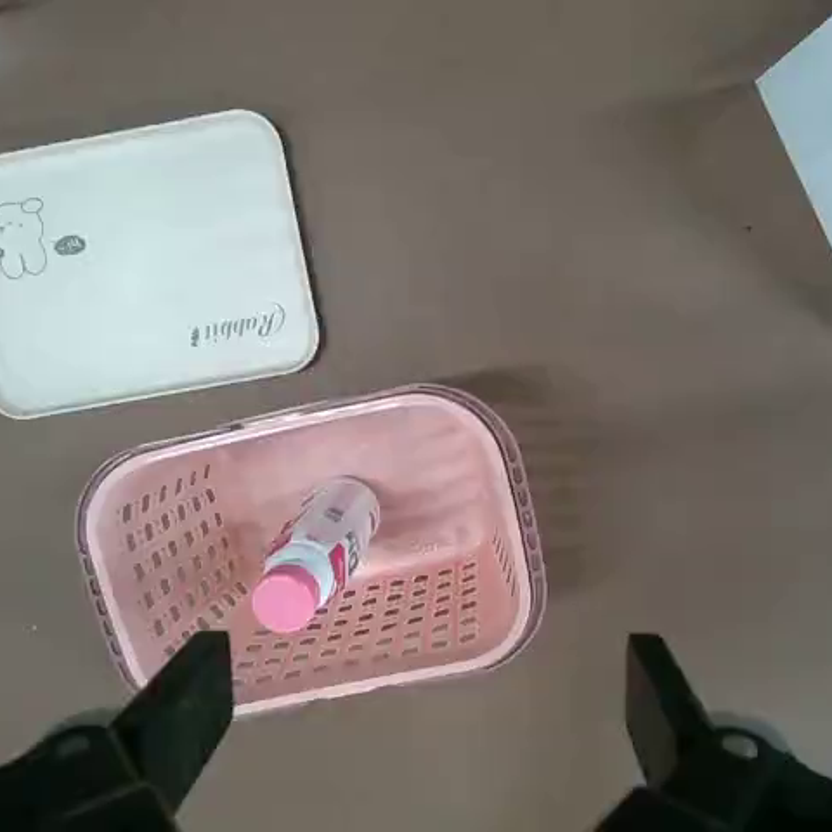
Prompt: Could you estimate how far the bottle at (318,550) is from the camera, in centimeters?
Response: Around 44.5 centimeters.

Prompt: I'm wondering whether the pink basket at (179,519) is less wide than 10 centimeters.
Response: No.

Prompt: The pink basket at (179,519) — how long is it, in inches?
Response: close to 11.8 inches

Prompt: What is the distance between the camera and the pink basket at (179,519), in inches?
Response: 21.1 inches from the camera.

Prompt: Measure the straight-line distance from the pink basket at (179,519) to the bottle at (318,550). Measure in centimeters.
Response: roughly 16.0 centimeters

